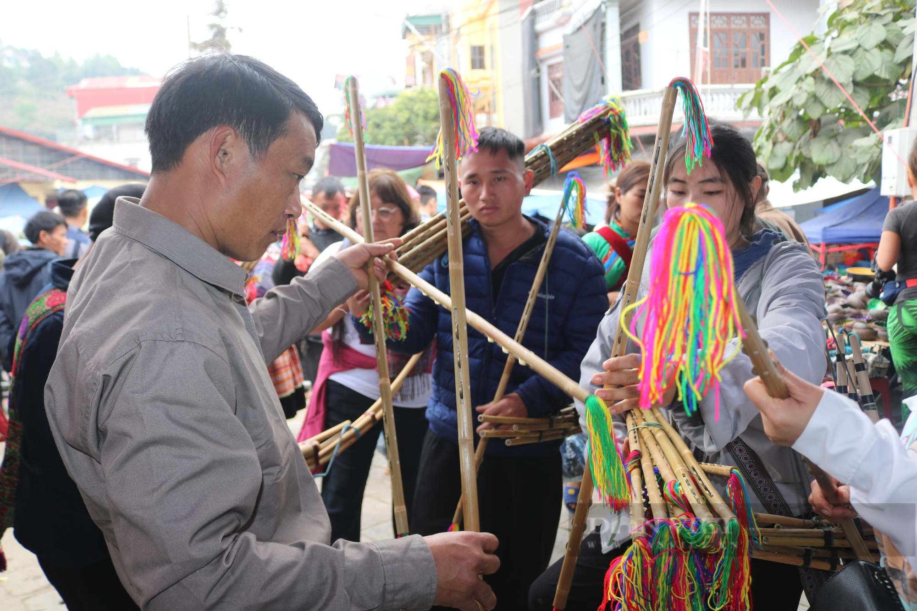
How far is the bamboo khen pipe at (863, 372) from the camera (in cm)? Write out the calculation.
Endpoints: (850, 333), (873, 422)
Real size ≈ 22.0 cm
Apparent size = √((873 - 850)² + (422 - 333)²) = 92 px
Focal length ≈ 590 px
Depth = focal length · real size / apparent size = 590 · 22.0 / 92 = 141.1 cm
